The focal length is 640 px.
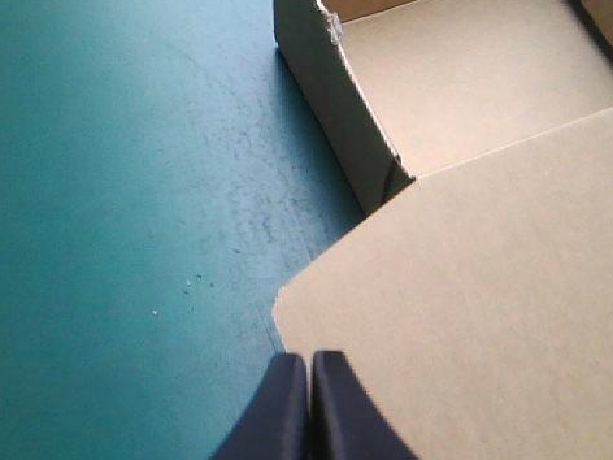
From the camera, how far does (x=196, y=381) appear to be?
1.268ft

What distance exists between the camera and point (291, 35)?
0.456 m

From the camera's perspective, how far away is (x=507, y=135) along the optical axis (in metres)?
0.469

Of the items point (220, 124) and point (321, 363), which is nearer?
point (321, 363)

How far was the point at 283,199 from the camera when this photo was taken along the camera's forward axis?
0.443 meters

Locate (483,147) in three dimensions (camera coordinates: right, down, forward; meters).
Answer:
(0.128, -0.060, 0.464)

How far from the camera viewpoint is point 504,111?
478 millimetres

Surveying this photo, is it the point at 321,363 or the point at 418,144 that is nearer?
the point at 321,363

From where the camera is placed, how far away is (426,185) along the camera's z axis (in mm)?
340

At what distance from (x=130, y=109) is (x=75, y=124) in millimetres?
39

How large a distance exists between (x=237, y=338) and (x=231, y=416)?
1.86 inches

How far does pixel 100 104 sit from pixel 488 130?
11.16 inches

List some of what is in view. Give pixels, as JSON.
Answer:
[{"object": "flat lid", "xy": [518, 342]}]

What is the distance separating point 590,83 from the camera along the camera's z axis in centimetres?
49.3

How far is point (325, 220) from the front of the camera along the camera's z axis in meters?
0.437

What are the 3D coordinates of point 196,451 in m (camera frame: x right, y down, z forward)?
(-0.063, 0.127, 0.369)

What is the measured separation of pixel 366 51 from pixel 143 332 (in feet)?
0.884
